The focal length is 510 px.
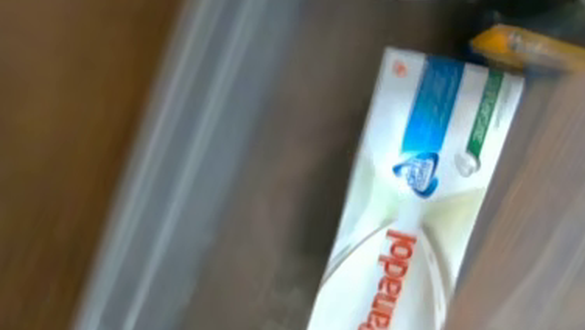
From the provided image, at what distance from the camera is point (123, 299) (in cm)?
15.6

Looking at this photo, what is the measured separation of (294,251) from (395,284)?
5.5 centimetres

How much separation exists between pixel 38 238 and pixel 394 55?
0.203 m

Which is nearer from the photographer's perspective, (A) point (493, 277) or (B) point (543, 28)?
(B) point (543, 28)

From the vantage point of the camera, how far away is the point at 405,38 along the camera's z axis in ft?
0.747

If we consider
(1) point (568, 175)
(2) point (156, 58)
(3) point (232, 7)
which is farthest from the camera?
(2) point (156, 58)

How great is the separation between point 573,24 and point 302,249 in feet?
0.469

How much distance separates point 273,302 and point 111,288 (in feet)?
0.363

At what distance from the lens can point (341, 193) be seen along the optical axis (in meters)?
0.236

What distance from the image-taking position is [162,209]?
15.6cm

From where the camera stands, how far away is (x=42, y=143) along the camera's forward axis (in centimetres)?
25.6

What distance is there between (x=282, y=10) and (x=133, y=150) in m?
0.099

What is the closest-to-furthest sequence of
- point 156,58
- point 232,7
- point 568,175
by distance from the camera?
1. point 232,7
2. point 568,175
3. point 156,58

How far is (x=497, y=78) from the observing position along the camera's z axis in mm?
195

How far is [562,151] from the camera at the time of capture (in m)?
0.223

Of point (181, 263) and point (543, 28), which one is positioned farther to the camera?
point (181, 263)

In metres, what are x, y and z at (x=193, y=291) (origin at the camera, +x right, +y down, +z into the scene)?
(-0.050, 0.064, 0.249)

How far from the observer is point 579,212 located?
0.223 m

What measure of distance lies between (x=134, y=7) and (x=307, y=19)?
0.280 feet

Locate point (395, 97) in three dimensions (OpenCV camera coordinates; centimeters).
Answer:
(3.9, -2.6, 20.1)

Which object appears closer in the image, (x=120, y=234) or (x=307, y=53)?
(x=120, y=234)

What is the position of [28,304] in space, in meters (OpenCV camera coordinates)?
(-0.145, 0.077, 0.263)

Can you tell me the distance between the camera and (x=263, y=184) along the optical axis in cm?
24.0
